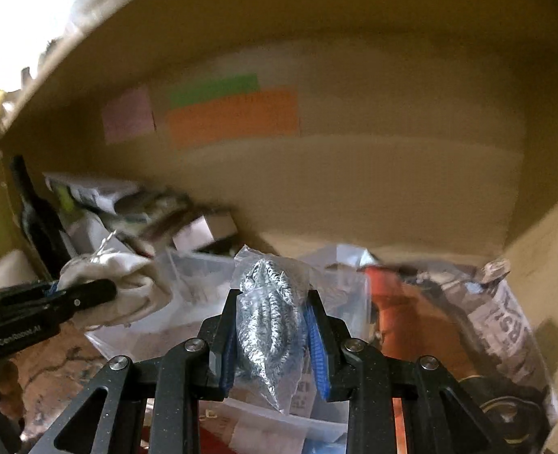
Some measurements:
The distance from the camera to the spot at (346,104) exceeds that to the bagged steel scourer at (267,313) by 6.7 inches.
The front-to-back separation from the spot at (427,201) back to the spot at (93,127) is 4.0 inches.
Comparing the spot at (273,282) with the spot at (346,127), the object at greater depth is the spot at (346,127).
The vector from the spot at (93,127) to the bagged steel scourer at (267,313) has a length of 21.3 inches.
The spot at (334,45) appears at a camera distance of 9.1 inches.
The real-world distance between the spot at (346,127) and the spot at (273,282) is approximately 9.4 inches.
